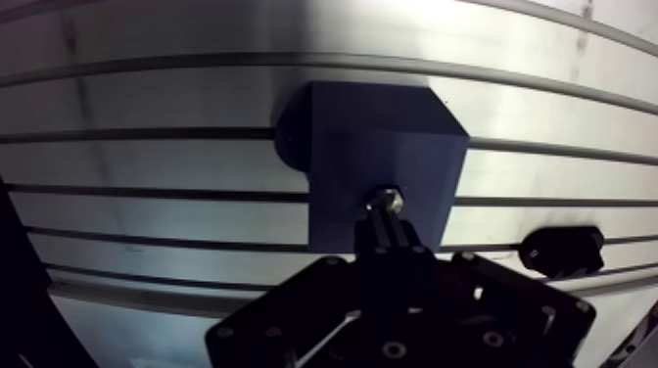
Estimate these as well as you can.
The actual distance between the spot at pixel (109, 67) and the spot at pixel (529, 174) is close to thirty-one centimetres.
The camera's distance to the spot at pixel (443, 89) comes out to twenty-two centimetres.
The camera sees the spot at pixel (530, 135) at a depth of twenty-four centimetres.
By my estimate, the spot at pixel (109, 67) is twenty-one centimetres from the camera.
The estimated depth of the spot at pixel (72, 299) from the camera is thirty-two centimetres.
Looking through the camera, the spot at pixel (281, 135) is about twenty-three centimetres away.
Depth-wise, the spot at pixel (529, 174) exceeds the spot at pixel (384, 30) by five centimetres.
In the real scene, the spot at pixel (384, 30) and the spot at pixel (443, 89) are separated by five centimetres, point to point.
